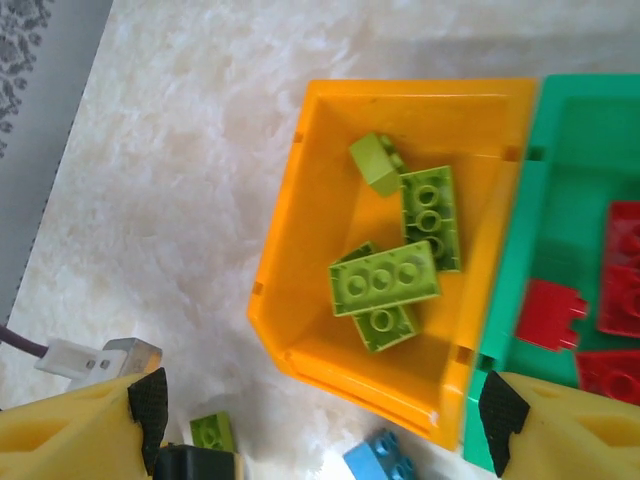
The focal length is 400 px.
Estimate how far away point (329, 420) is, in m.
0.272
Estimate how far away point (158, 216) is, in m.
0.394
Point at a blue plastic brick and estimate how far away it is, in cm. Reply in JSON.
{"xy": [376, 459], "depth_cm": 22.2}
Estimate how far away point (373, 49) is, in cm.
30.0
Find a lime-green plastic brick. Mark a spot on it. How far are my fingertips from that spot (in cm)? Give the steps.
Where the fingertips would meet: at (322, 392), depth ~ 9.3 cm
Lime-green plastic brick: at (430, 220), depth ~ 23.9 cm
Ahead = object depth - fingertip depth = 23.9 - 9.3 = 14.6 cm
Right of the fingertips ~ 6.6 cm
Down from the fingertips ~ -5.0 cm
Total distance = sqrt(ahead**2 + right**2 + down**2) = sqrt(14.6**2 + 6.6**2 + (-5.0)**2) = 16.8 cm
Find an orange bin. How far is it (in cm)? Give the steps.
Position in the image: (467, 125)
Edges: (347, 398), (420, 81)
Size in pixels = sqrt((420 - 347)**2 + (398 - 81)**2) = 325 px
Physical size ~ 18.0 cm
Distance from the camera = focal length * physical size / size in pixels = 400 * 18.0 / 325 = 22.2 cm
